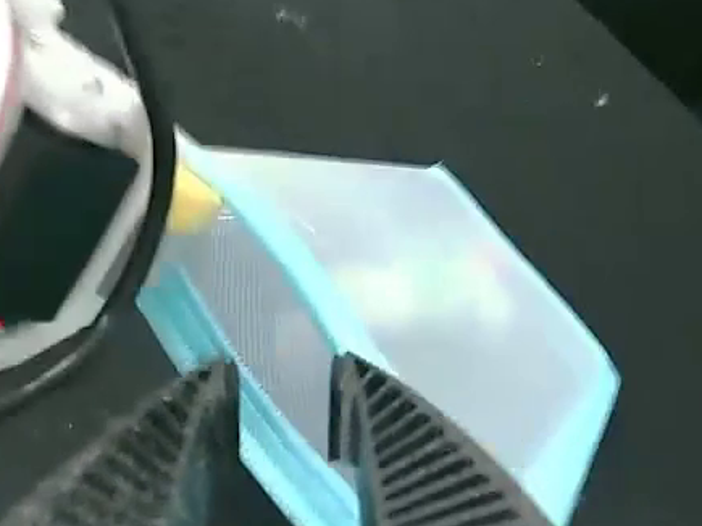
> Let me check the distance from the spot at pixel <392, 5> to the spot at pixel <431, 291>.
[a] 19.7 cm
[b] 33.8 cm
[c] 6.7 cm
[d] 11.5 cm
a
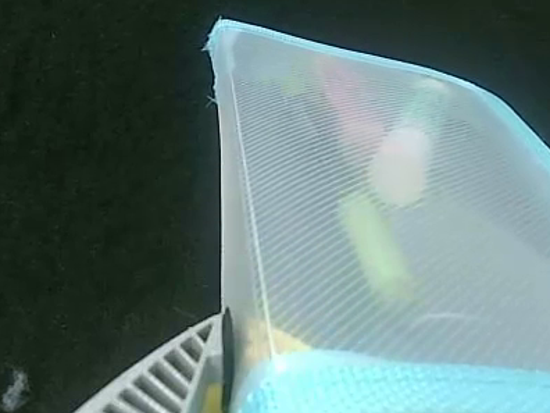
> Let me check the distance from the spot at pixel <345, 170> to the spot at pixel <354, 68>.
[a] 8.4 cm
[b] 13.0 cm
a
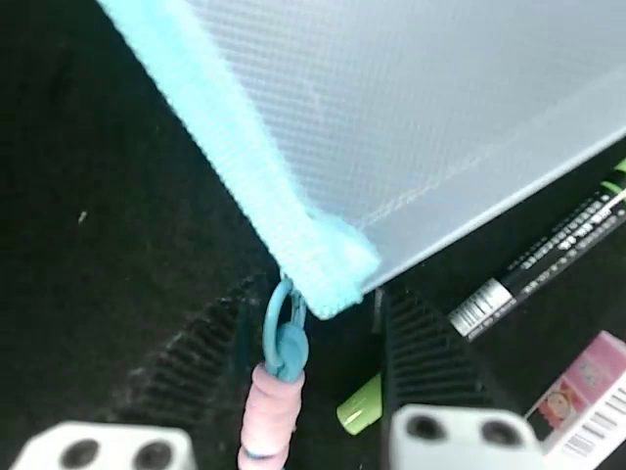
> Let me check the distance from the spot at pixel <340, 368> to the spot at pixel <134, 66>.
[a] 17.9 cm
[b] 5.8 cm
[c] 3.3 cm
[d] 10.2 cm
d
